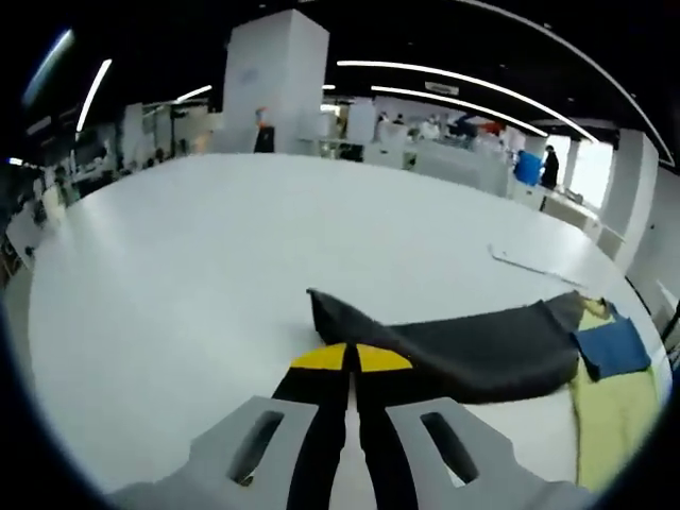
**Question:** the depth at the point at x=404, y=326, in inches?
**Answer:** ~8.0 inches

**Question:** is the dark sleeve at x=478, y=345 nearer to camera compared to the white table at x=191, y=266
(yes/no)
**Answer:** yes

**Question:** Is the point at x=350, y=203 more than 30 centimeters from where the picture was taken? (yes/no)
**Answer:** yes

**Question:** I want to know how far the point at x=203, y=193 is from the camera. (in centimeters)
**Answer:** ~48.9 centimeters

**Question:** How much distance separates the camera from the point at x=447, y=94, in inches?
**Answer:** ~186.2 inches

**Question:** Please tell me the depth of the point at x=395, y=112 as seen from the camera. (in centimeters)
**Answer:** ~542.2 centimeters

